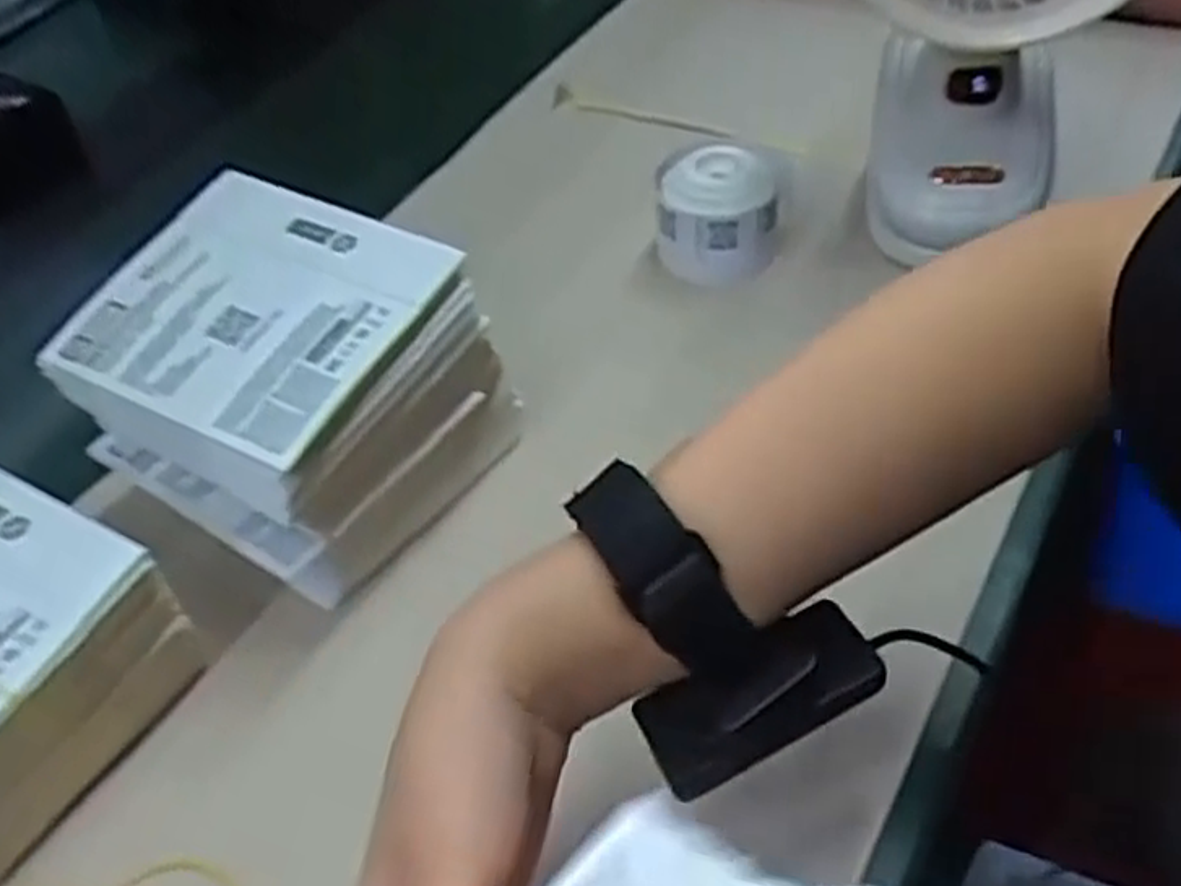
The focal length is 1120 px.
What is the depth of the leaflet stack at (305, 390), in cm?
44.5
